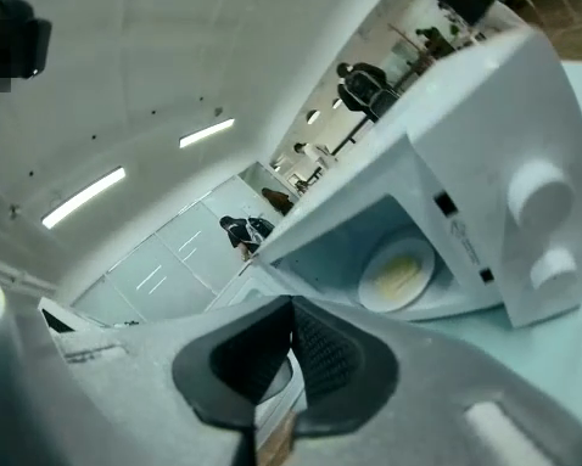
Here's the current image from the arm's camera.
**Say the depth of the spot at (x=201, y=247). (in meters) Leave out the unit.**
3.298

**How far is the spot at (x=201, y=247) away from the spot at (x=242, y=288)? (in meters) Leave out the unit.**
3.361

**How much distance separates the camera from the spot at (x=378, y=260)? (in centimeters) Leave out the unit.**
36.2

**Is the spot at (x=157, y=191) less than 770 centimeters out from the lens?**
Yes

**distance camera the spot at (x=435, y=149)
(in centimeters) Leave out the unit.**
7.5

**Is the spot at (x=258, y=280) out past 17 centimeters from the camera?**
Yes

